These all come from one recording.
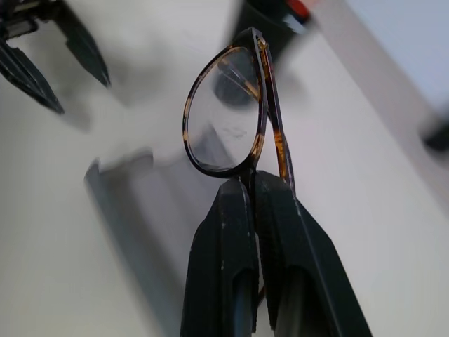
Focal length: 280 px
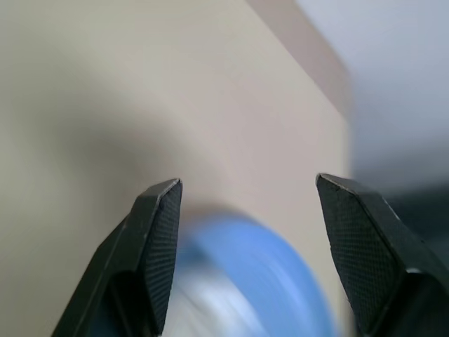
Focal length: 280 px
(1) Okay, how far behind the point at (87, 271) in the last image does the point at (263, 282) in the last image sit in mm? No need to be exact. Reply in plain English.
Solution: It's 157mm farther away.
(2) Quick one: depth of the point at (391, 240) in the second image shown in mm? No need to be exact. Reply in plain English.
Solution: The depth is 60mm.
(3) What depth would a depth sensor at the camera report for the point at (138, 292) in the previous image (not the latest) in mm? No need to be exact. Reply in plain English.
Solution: Approximately 188mm.
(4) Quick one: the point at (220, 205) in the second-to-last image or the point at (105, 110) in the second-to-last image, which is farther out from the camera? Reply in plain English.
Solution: I think the point at (105, 110) in the second-to-last image.
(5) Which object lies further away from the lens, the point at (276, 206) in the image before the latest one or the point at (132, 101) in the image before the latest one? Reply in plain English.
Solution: the point at (132, 101) in the image before the latest one
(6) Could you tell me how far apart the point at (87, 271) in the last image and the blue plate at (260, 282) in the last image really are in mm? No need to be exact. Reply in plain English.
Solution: Around 178mm, point to point.
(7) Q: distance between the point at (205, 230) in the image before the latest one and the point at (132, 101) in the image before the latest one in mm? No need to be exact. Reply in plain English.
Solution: Roughly 236mm in a straight line.
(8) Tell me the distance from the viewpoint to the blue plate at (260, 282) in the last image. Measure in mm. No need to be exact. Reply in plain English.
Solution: Around 215mm.
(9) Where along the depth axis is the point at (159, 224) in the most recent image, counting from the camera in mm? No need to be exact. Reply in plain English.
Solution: Close to 72mm.
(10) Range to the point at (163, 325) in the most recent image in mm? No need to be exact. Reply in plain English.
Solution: Maybe 73mm.
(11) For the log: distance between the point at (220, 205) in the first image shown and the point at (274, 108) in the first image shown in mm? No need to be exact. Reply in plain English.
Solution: Approximately 50mm.
